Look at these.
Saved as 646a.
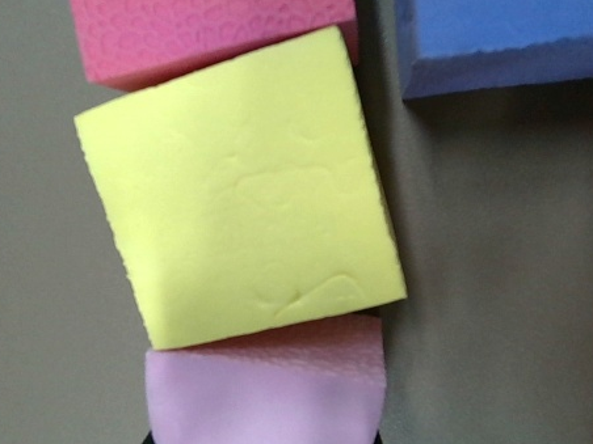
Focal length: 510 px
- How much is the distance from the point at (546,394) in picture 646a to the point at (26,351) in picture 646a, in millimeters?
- Around 190 mm.
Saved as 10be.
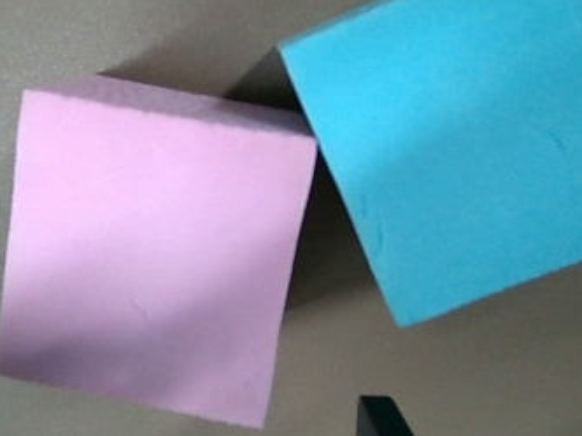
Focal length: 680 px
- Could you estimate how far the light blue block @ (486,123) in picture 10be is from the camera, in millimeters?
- The depth is 132 mm.
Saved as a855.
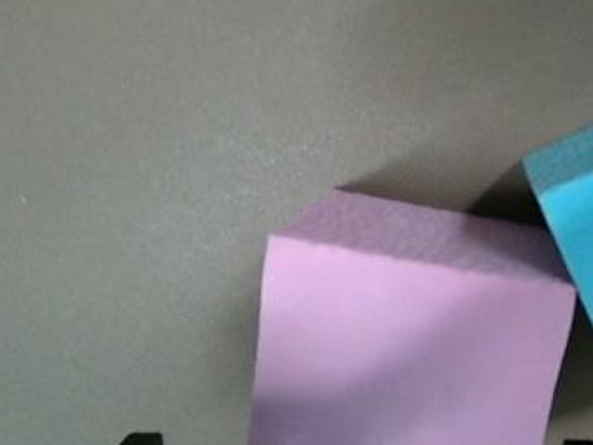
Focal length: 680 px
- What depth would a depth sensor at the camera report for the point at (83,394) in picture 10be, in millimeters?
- 208 mm.
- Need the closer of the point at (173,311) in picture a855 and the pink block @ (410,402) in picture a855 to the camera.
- The pink block @ (410,402) in picture a855.
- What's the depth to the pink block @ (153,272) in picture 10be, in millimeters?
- Maybe 137 mm.
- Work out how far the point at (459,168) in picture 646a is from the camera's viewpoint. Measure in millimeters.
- Roughly 160 mm.
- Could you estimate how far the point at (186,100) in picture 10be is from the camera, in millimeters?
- It's 161 mm away.
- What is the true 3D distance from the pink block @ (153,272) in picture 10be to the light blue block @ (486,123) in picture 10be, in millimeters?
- It comes to 71 mm.
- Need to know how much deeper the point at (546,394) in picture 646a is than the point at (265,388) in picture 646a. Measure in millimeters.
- 45 mm behind.
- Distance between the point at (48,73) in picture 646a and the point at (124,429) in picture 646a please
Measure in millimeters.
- Around 132 mm.
